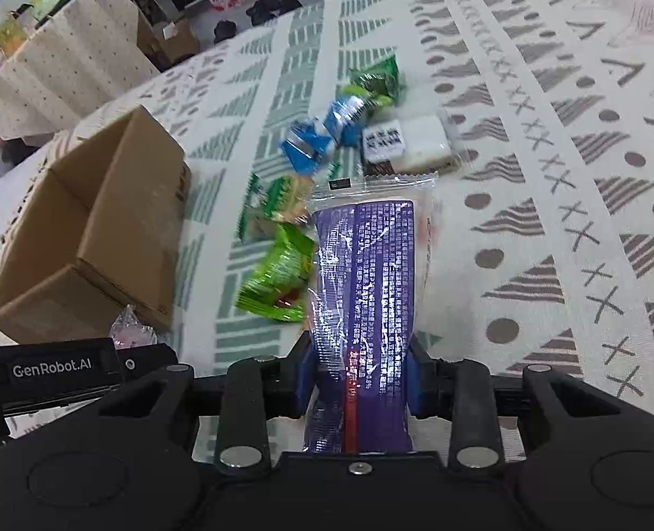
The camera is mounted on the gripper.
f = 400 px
depth excess of the spot at pixel 218,239 over the spot at pixel 511,161 ... 0.071 meters
measured distance the spot at pixel 511,161 to the spot at pixel 112,152 ... 0.369 meters
measured depth of the spot at pixel 544,141 ... 0.245 meters
camera-to-spot at pixel 126,261 distance ... 0.251 meters
estimated depth of the spot at pixel 142,314 ... 0.263 meters
measured depth of the spot at pixel 112,152 ... 0.360 meters
the spot at pixel 169,6 observed depth ... 2.689 meters
